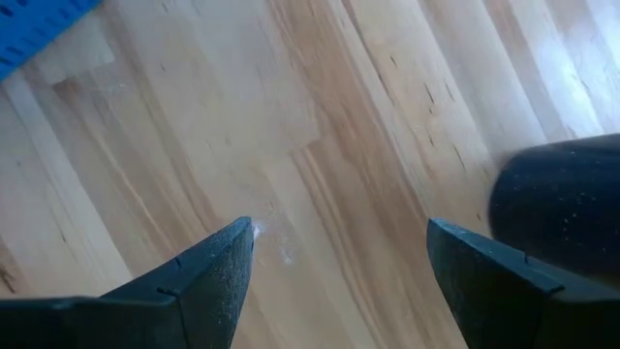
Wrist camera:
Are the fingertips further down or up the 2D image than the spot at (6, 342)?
Up.

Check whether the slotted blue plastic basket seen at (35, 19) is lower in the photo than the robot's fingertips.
No.

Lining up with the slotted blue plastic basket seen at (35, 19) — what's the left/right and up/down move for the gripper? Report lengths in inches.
Left 5.6 inches and up 2.9 inches.

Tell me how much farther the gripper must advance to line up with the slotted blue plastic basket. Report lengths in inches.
2.6 inches.

